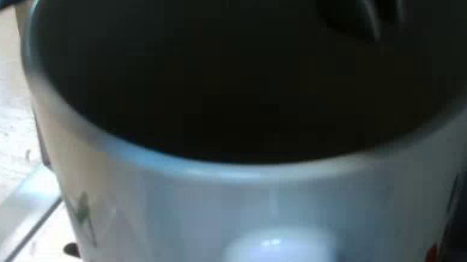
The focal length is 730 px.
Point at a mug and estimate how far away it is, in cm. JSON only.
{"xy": [320, 170], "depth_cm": 10.5}
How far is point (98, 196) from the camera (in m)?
0.12
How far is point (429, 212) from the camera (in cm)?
13.0
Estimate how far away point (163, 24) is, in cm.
15.4
